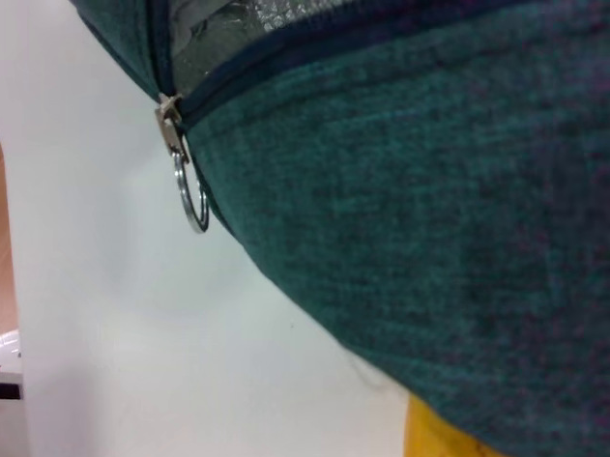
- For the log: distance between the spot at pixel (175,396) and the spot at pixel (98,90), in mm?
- 139 millimeters
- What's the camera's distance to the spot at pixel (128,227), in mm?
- 244 millimeters
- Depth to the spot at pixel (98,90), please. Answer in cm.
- 26.4 centimeters
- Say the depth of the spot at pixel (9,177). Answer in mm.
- 260 millimeters
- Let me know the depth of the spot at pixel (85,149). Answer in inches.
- 10.1 inches
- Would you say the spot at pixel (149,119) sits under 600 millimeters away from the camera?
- Yes
